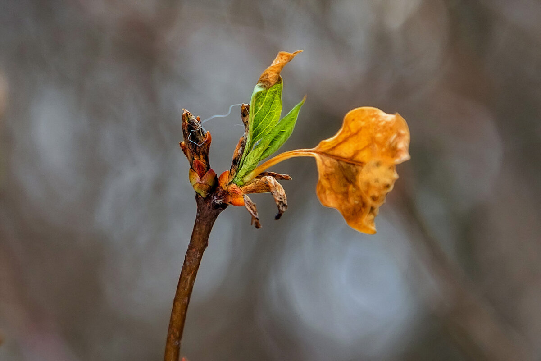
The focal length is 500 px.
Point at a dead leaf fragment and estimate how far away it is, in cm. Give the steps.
Pixel: (356, 165)
Endpoints: (317, 196), (405, 121)
Span in pixels = sqrt((405 - 317)^2 + (196 - 121)^2) = 116 px
Real span: about 2.2 cm
Distance = focal length * real span / span in pixels = 500 * 2.2 / 116 = 9.5 cm
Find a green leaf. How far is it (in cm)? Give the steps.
Pixel: (260, 124)
Endpoints: (238, 183), (279, 77)
Span in pixels = sqrt((279 - 238)^2 + (183 - 77)^2) = 114 px
Real span: about 2.2 cm
Distance = focal length * real span / span in pixels = 500 * 2.2 / 114 = 9.6 cm
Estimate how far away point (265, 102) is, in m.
0.095
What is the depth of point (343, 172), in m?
0.099
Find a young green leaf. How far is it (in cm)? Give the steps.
Pixel: (269, 143)
Endpoints: (234, 181), (304, 99)
Span in pixels = sqrt((304 - 234)^2 + (181 - 99)^2) = 108 px
Real span: about 2.1 cm
Distance = focal length * real span / span in pixels = 500 * 2.1 / 108 = 9.7 cm
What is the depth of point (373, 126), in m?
0.097
